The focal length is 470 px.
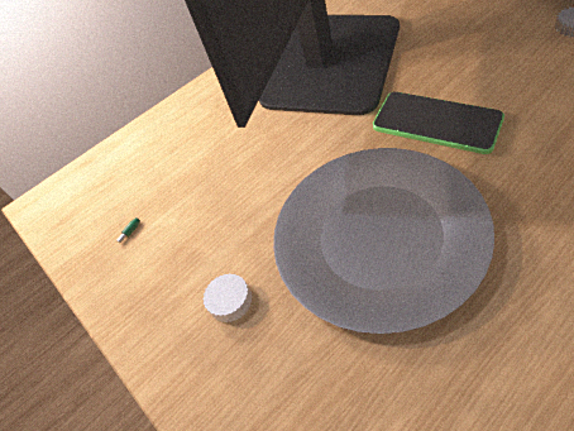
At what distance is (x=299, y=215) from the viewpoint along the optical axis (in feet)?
1.692

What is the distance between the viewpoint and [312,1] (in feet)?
1.930

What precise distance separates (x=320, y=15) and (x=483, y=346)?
0.458 m

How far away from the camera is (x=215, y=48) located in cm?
37.3

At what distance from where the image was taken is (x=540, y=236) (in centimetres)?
44.9

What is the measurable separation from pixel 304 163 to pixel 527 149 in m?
0.260

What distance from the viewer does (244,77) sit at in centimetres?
42.3

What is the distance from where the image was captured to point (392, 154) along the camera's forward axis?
533 millimetres

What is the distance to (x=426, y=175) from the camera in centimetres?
51.0

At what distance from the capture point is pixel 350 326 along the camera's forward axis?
1.397ft

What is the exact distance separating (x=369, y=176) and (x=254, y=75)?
176 mm

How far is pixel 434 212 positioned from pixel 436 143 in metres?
0.102

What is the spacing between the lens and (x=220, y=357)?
0.456 meters

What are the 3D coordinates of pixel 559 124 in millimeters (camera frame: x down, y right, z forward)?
(-106, 319, 524)

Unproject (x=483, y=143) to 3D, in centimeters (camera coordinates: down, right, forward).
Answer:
(-8.2, 22.5, 52.2)

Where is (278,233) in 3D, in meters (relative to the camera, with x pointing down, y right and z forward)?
(0.018, -0.008, 0.504)
